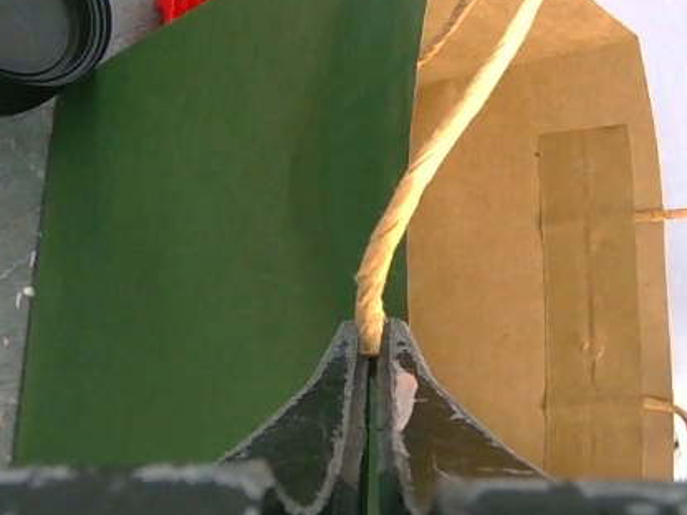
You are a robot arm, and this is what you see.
How far does the surface at (373, 224) lie from the point of view of this shot? Measure in inches.
7.0 inches
If I'm looking through this camera, how far away is the surface at (391, 383)? Measure in inches.
4.2 inches
Is the surface at (457, 267) or the surface at (621, 237) the nearer one?
the surface at (621, 237)
Tell me how far into the scene the surface at (605, 446) sits, measured from the camera. Measure in inches.
9.7 inches
